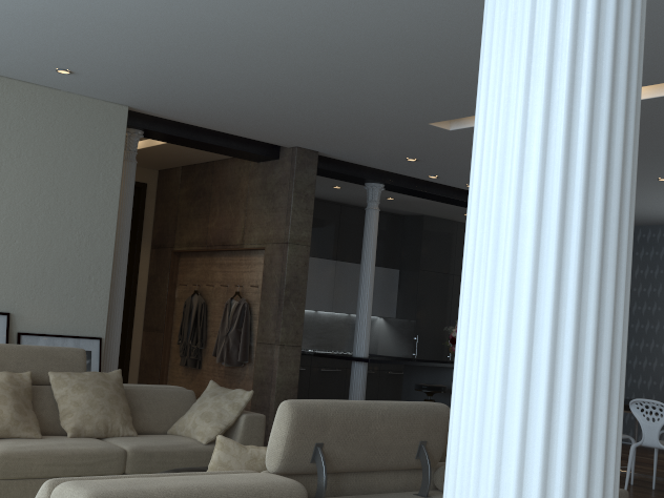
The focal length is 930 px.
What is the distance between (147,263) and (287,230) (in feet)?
9.54

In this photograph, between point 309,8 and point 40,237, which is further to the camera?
point 40,237

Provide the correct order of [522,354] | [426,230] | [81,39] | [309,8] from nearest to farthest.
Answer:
1. [522,354]
2. [309,8]
3. [81,39]
4. [426,230]

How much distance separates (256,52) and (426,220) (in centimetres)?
750

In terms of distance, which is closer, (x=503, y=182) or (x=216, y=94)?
(x=503, y=182)

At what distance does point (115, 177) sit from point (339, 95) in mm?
2237

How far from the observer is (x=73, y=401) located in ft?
20.0

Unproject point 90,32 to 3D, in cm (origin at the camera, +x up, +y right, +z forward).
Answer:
(140, -155, 621)

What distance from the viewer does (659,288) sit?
12252 mm

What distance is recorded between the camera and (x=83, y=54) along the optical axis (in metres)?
6.76

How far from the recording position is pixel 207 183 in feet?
35.0

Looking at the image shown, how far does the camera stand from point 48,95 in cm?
786

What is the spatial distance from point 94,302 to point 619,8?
753cm

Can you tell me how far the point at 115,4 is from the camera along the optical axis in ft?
18.4

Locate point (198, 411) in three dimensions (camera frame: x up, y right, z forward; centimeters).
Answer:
(-111, -91, 643)

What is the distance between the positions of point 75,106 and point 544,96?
297 inches

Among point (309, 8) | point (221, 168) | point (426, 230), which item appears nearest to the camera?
point (309, 8)

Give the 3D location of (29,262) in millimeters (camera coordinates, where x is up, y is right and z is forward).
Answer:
(-110, -2428, 7729)

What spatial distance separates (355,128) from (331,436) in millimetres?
5290

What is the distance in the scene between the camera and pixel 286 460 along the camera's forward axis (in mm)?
3209

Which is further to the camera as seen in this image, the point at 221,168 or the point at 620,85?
the point at 221,168

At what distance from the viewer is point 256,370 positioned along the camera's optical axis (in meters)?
9.42

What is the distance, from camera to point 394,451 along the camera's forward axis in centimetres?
349
